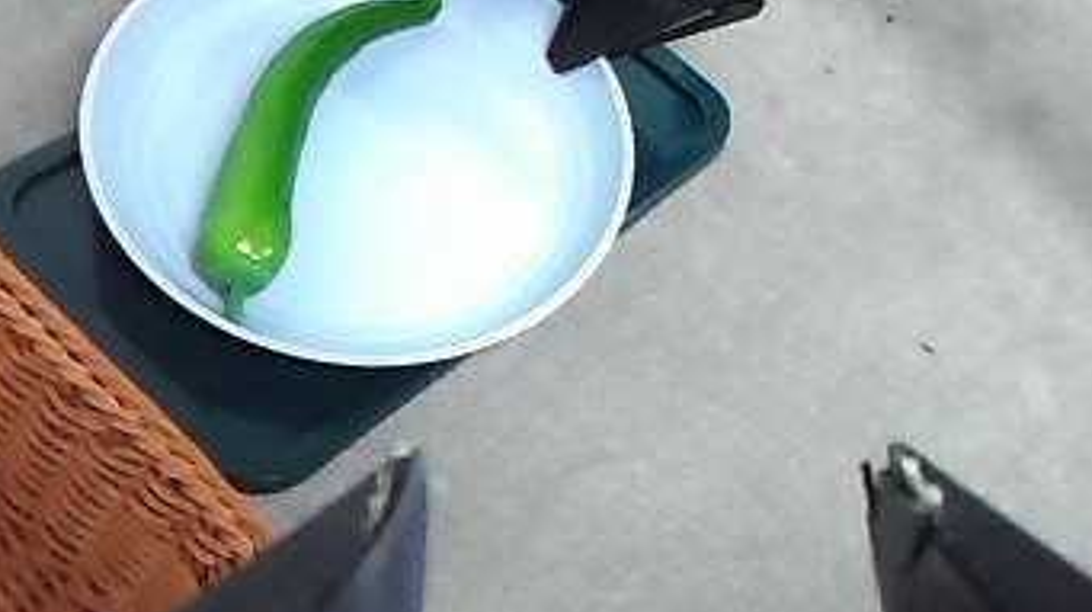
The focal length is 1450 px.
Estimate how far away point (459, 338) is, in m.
0.519
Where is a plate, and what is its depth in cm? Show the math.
Position in the image: (462, 171)
Endpoints: (81, 144), (632, 144)
Apparent size = 632 - 81 = 551 px
True size ~ 20.5 cm
Depth = focal length * true size / apparent size = 1450 * 20.5 / 551 = 53.9 cm
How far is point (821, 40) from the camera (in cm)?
67.9
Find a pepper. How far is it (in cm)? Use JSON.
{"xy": [241, 241], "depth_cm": 50.9}
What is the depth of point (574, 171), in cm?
58.5
